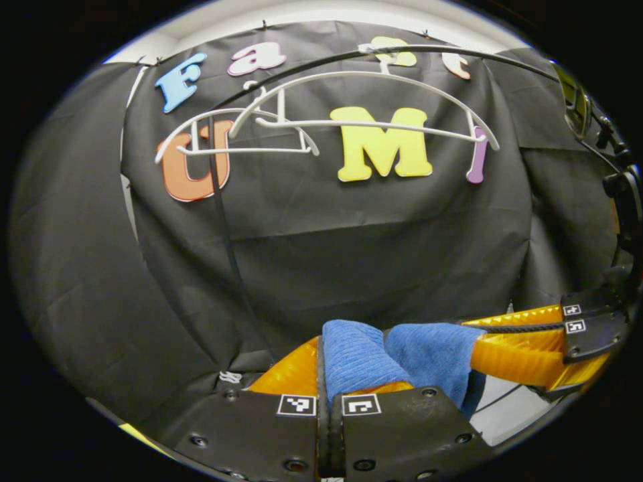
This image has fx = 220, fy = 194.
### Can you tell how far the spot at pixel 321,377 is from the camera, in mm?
82 millimeters

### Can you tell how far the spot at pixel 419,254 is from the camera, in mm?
759 millimeters

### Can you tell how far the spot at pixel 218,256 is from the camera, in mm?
699 millimeters

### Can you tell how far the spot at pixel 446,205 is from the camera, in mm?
690 millimeters

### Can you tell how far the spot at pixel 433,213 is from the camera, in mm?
701 millimeters

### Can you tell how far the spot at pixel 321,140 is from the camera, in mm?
619 millimeters

